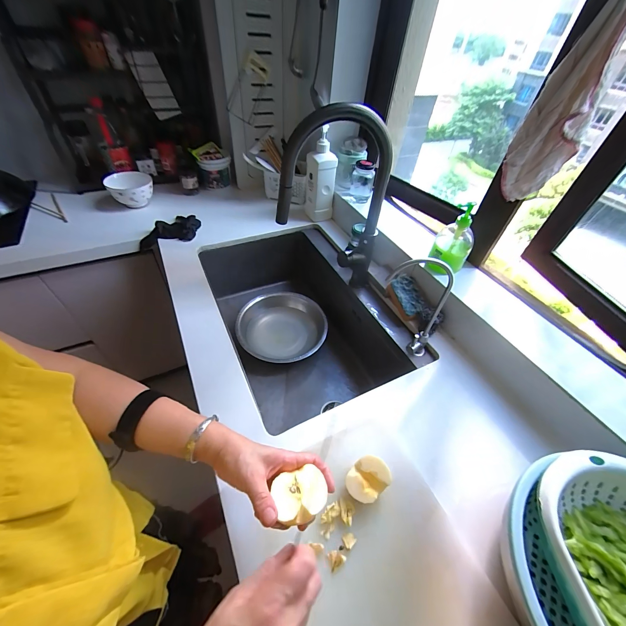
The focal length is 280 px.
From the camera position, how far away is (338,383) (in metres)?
0.839

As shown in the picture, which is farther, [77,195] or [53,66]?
[77,195]

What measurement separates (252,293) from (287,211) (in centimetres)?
49.5

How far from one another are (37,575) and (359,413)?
432mm

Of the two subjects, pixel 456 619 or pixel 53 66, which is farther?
pixel 53 66

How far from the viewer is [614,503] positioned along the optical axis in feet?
1.338

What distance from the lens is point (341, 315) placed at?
0.908 m

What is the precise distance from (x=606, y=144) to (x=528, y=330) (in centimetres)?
40.2

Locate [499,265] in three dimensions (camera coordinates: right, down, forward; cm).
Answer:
(55.4, -14.0, 84.4)

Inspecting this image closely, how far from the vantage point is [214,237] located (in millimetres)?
894

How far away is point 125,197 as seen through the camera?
94.6 cm

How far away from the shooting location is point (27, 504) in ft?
0.591

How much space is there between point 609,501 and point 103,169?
4.997ft

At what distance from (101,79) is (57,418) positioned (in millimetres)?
1227

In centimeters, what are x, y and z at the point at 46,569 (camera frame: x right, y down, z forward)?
(-17.0, 16.4, 18.1)

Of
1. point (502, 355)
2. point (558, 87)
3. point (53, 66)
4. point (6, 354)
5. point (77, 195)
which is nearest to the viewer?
point (6, 354)

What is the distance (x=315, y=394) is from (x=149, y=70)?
1116mm

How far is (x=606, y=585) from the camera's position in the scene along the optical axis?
0.337m

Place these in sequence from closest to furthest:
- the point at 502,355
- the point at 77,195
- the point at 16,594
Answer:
the point at 16,594
the point at 502,355
the point at 77,195

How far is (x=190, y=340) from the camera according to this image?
0.660 meters

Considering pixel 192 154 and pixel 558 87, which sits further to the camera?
pixel 192 154

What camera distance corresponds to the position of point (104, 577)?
0.204 meters

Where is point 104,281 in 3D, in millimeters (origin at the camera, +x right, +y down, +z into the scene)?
(-686, -103, 932)
